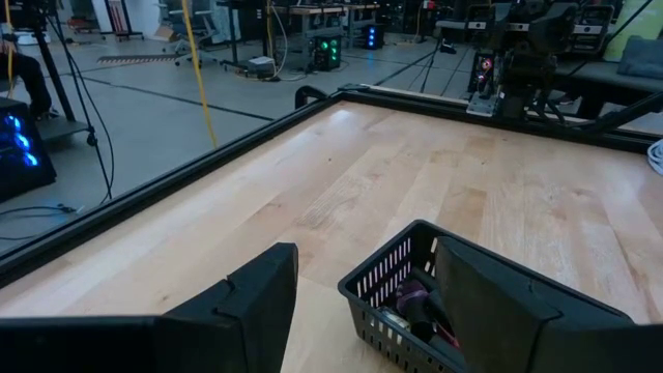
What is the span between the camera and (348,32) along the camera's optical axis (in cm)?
538.5

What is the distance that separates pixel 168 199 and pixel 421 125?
472 millimetres

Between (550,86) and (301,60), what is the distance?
4.692 meters

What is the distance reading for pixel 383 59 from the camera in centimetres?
511.7

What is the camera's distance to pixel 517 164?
1.715ft

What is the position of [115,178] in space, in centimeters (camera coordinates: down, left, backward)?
(-7.0, 134.6, -205.0)

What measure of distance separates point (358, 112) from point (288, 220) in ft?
1.340

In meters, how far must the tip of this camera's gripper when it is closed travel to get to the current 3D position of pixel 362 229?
0.258

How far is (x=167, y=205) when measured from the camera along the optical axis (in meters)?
0.390

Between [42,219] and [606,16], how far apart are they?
7.578 feet

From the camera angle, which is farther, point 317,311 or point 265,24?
point 265,24

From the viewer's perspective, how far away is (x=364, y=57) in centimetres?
524.4

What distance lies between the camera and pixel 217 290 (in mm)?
69

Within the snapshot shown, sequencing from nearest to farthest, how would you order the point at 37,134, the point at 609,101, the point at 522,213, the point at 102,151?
the point at 522,213, the point at 609,101, the point at 37,134, the point at 102,151

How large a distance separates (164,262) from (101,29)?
7106mm

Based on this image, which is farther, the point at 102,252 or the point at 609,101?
the point at 609,101

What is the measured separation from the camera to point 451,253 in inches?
3.65

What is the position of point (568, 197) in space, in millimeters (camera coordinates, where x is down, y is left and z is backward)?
(10, -309, -439)

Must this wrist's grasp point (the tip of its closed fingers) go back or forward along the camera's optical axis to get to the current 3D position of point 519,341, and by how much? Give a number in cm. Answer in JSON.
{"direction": "back", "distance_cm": 4.5}

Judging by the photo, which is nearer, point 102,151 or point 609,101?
point 609,101

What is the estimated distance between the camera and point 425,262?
28.9cm

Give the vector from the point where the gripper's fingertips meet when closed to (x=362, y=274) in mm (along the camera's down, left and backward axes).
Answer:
(41, -10, -131)

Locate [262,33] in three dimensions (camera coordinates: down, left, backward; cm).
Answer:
(-218.2, 99.8, -466.0)

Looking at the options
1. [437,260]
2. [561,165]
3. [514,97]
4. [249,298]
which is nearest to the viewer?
[249,298]

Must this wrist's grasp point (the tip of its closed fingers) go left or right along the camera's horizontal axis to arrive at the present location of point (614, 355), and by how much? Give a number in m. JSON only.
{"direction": "right", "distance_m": 0.028}

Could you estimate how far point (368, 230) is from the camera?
36.4 cm

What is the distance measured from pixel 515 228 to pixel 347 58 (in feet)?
17.273
